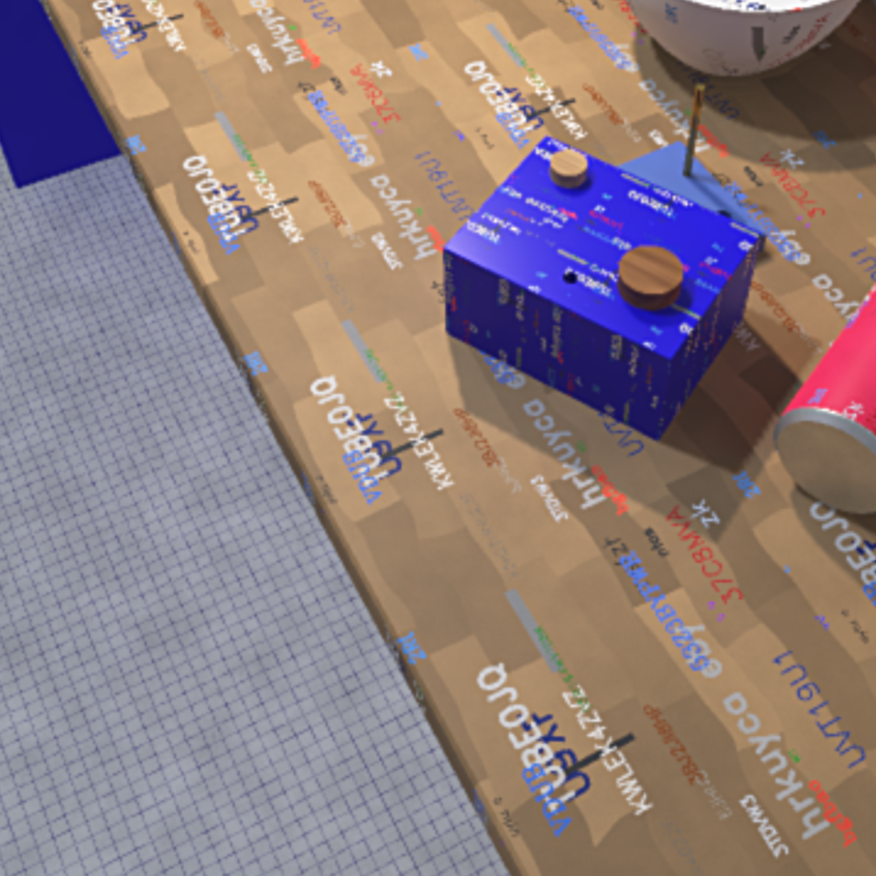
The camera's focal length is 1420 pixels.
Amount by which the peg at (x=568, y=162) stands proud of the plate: 0.3 inches
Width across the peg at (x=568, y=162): 0.7 inches
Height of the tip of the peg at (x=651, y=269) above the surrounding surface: 0.5 inches
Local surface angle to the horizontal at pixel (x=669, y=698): 0 degrees
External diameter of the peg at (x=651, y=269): 1.2 inches
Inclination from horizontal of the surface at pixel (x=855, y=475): 90 degrees
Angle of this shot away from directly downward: 35 degrees
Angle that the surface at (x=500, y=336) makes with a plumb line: 0 degrees
